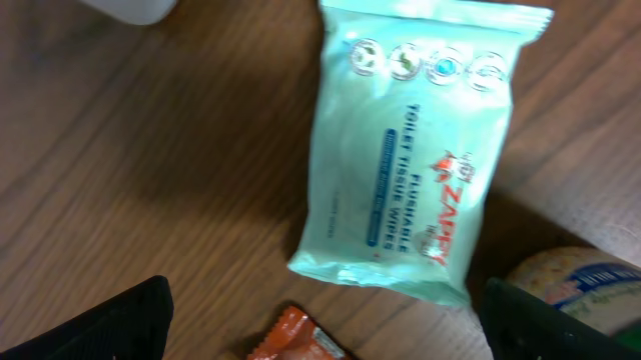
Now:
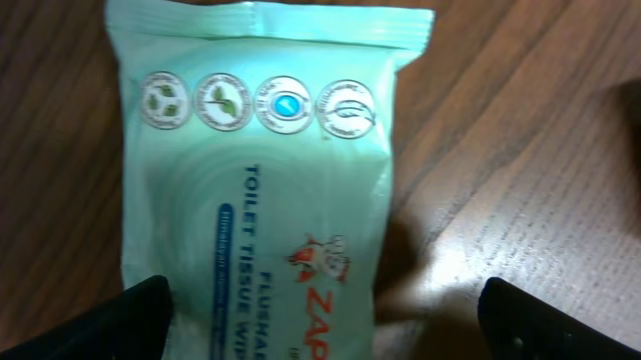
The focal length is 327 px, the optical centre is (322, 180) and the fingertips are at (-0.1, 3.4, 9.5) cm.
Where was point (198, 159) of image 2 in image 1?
[379, 97]
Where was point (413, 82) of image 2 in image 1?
[525, 59]
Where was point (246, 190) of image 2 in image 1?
[406, 120]
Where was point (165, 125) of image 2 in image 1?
[365, 73]
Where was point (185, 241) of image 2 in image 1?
[360, 151]
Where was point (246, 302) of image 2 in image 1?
[399, 194]
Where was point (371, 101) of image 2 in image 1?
[504, 67]
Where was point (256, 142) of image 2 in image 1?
[420, 89]
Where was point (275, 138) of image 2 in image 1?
[433, 87]
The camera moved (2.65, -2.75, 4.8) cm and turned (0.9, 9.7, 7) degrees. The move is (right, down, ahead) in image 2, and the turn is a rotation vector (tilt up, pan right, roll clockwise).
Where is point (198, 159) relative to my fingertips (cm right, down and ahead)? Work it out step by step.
Same point in image 1: (379, 97)
Lens distortion: small
With the camera's turn undone = (379, 97) rotated by (-0.9, -9.7, -7) degrees = (313, 101)
Parallax in x = 313 - 198 = 115 px
Pixels from centre = 313 - 322 = -9 px
Depth = (focal length × move right - pixels from centre × move ahead) / parallax = (327 × 2.65 - (-9) × 4.8) / 115 = (866.55 - (-43.2)) / 115 = 909.75 / 115 = 7.9 cm
Right of the camera = (x - centre x) × depth / focal length = (198 - 322) × 7.9 / 327 = -3.0 cm
Down from the camera = (y - centre y) × depth / focal length = (159 - 180) × 7.9 / 327 = -0.5 cm
From the fingertips = (right, down, depth) - fingertips = (-3.0, -0.5, 7.9) - (-0.1, 3.4, 9.5) = (-2.9, -3.9, -1.6) cm
Is that point where the fingertips would close? no
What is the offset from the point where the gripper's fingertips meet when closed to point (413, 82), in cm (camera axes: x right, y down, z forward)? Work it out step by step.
Same point in image 1: (525, 59)
Lens distortion: small, but there's too little parallax to triangulate reliably
Depth by eye ≈ 10.8 cm
Right of the camera = (x - centre x) × depth / focal length = (413 - 322) × 10.8 / 327 = 3.0 cm
Down from the camera = (y - centre y) × depth / focal length = (82 - 180) × 10.8 / 327 = -3.2 cm
From the fingertips = (right, down, depth) - fingertips = (3.0, -3.2, 10.8) - (-0.1, 3.4, 9.5) = (3.1, -6.6, 1.3) cm
Is that point where the fingertips would close? no
